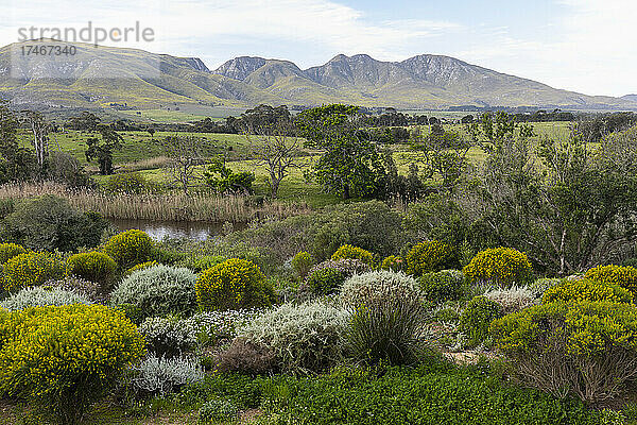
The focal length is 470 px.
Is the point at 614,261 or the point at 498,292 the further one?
the point at 614,261

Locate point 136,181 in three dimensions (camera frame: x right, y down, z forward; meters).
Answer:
(-9.87, -1.70, 25.61)

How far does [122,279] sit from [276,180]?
56.4ft

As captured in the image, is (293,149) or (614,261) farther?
(293,149)

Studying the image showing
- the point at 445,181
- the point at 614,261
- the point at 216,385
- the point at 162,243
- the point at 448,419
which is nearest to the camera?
the point at 448,419

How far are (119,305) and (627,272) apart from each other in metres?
7.02

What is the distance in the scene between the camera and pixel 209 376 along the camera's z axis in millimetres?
4711

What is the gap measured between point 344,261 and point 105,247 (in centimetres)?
485

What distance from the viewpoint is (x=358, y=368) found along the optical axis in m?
4.59

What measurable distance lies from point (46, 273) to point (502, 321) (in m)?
7.22

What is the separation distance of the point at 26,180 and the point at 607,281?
2654 cm

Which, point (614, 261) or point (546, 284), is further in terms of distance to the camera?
point (614, 261)

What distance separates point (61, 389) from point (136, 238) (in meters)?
6.30

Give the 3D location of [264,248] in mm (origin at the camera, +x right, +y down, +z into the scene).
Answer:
(-1338, 888, 11797)

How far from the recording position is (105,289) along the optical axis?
27.1ft

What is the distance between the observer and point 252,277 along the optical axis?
7035 millimetres

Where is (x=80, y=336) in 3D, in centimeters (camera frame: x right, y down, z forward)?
(-186, 96, 368)

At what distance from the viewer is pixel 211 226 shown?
20.9 meters

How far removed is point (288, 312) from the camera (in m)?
5.36

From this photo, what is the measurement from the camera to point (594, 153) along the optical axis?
1002 cm

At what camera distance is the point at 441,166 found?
25.0 metres

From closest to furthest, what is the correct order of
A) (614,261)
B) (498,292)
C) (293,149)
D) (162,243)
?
(498,292), (614,261), (162,243), (293,149)

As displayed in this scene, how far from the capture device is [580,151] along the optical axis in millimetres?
9094
